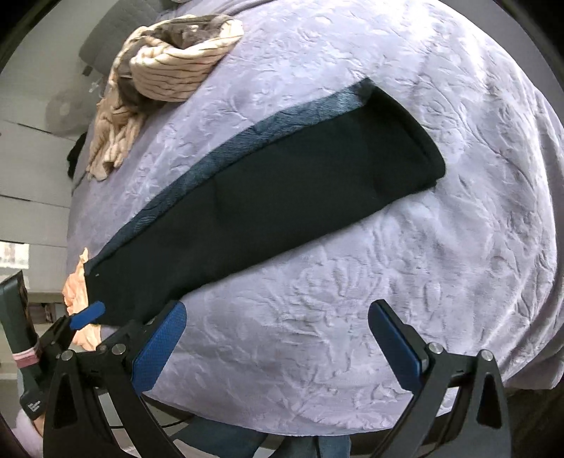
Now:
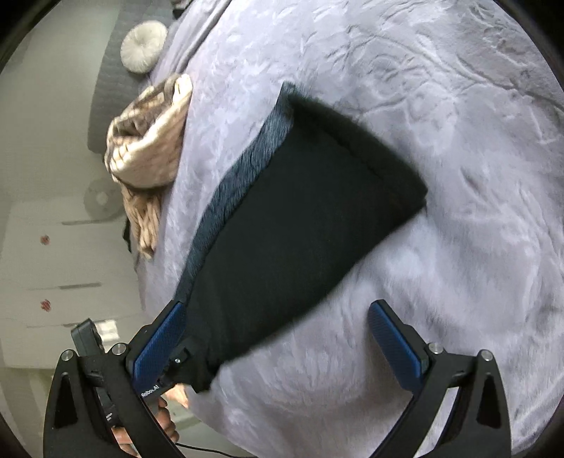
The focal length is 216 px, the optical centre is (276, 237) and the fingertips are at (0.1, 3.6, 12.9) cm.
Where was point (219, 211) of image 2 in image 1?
[265, 134]
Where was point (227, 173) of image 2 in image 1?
[287, 109]
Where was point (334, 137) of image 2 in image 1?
[402, 126]
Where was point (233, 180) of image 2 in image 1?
[293, 116]
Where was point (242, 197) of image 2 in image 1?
[295, 131]
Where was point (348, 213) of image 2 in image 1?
[392, 171]
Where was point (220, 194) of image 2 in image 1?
[274, 122]
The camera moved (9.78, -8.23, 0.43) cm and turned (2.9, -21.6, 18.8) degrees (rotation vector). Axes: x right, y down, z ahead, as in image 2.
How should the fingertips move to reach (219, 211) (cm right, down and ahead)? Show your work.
In image 1: (265, 134)
Lens distortion: small
Corrected for the turn = (265, 134) rotated by (-2.9, 21.6, -18.8) degrees = (315, 140)
Parallax in x = 315 − 219 = 96 px
Pixels from centre = 315 − 276 = 39 px
Depth = (focal length × move right − pixels from centre × move ahead) / parallax = (216 × 9.78 − 39 × 0.43) / 96 = (2112.48 − 16.77) / 96 = 2095.71 / 96 = 21.8 cm
Right of the camera ≈ -5.9 cm
Down from the camera ≈ -2.7 cm
Offset = (right, down, depth) − fingertips = (-5.9, -2.7, 21.8) − (0.1, 3.6, 12.9) = (-6.0, -6.3, 8.9) cm
Between the fingers? no
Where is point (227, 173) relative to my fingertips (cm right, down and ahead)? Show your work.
In image 1: (287, 109)
Lens distortion: large, but it mostly cancels out here
Corrected for the turn = (287, 109) rotated by (-2.9, 21.6, -18.8) degrees = (328, 107)
Parallax in x = 328 − 227 = 101 px
Pixels from centre = 328 − 276 = 52 px
Depth = (focal length × move right − pixels from centre × move ahead) / parallax = (216 × 9.78 − 52 × 0.43) / 101 = (2112.48 − 22.36) / 101 = 2090.12 / 101 = 20.7 cm
Right of the camera ≈ -4.9 cm
Down from the camera ≈ -6.5 cm
Offset = (right, down, depth) − fingertips = (-4.9, -6.5, 20.7) − (0.1, 3.6, 12.9) = (-5.0, -10.1, 7.8) cm
Between the fingers? no
